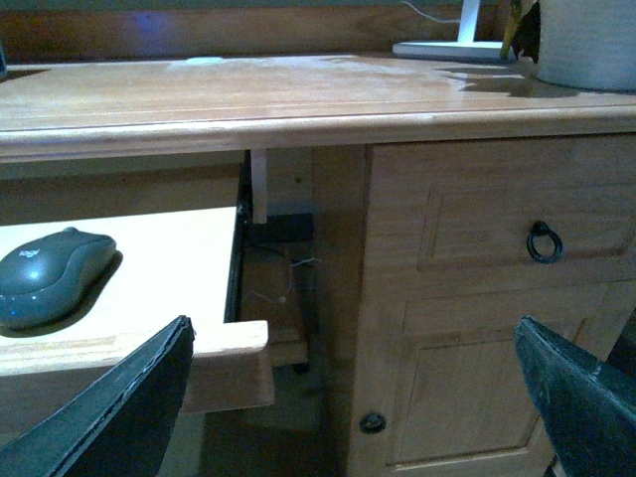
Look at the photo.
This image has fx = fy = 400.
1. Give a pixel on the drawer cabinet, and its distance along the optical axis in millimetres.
column 477, row 297, 488 mm
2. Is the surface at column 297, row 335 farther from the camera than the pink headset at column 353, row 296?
Not in this picture.
